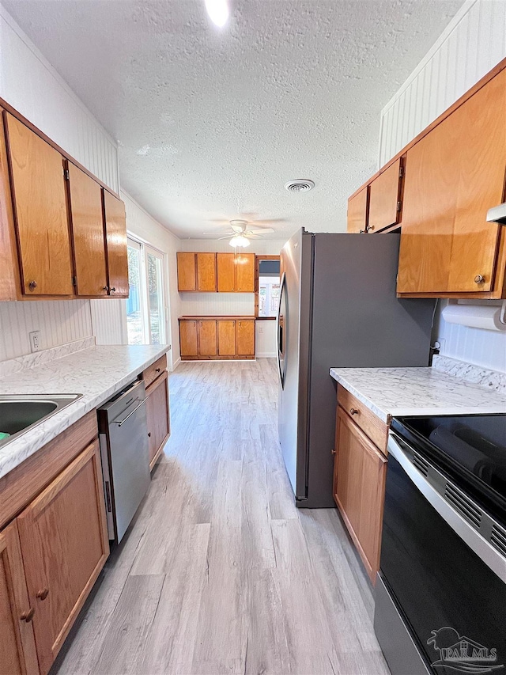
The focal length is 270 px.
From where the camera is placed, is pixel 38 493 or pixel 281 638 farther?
pixel 281 638

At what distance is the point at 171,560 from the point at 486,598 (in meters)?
1.39

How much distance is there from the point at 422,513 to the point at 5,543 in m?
1.18

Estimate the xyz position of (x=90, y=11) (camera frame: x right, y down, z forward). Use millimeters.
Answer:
(-730, -1465, 1235)

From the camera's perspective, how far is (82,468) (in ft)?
3.70

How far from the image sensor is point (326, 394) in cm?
170

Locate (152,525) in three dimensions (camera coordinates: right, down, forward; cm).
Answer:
(-61, 114, 166)

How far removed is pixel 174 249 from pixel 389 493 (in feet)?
17.5

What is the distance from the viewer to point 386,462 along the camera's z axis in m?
1.09

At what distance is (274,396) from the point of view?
12.5 feet

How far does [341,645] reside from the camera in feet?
3.55

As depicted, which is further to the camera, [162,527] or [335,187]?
[335,187]

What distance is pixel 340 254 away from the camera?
5.23 ft

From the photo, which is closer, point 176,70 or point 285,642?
point 285,642

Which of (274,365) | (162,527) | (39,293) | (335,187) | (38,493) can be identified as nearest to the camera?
(38,493)

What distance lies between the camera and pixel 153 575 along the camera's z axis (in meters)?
1.36

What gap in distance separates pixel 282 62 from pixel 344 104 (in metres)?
0.54

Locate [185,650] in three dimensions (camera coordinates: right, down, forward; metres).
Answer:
(-0.26, 1.21, 1.06)

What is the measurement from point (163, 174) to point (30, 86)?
4.39ft

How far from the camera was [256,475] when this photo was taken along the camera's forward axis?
6.98ft

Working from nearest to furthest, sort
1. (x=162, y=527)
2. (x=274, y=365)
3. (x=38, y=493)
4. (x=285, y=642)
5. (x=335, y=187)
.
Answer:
(x=38, y=493), (x=285, y=642), (x=162, y=527), (x=335, y=187), (x=274, y=365)

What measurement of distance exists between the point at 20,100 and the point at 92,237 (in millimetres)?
700

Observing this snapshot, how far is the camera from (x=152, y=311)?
4535mm
